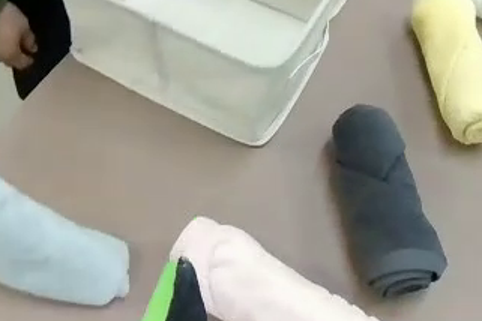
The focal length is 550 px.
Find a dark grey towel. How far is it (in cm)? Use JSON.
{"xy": [394, 243], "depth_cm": 50.3}
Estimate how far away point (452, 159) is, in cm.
65.7
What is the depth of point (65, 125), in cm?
59.2
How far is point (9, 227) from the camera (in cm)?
40.6
